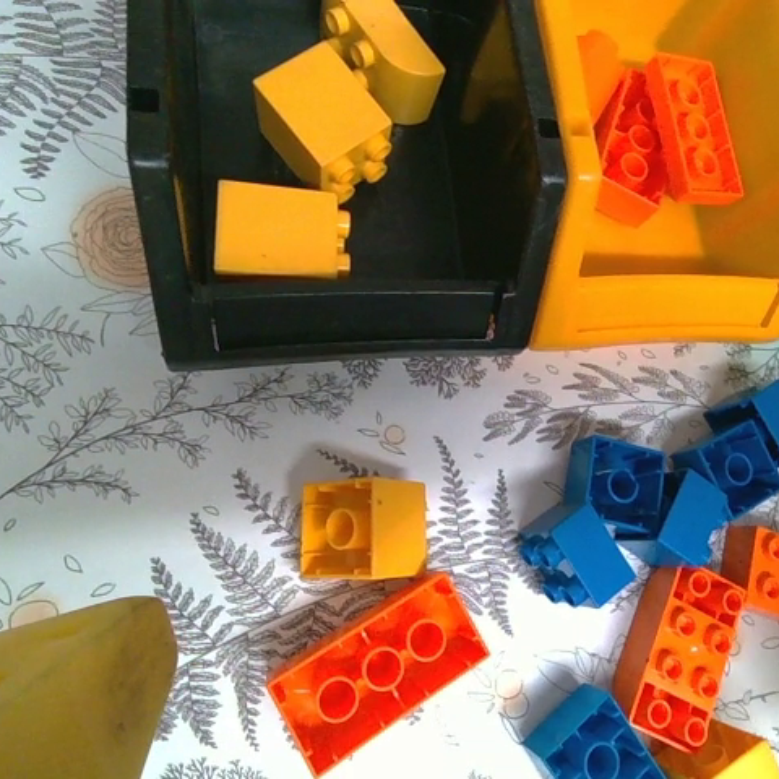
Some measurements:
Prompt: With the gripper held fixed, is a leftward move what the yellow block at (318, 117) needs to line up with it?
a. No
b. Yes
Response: a

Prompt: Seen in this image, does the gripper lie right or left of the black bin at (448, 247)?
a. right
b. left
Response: a

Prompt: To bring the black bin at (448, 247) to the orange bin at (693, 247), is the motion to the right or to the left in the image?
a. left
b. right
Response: b

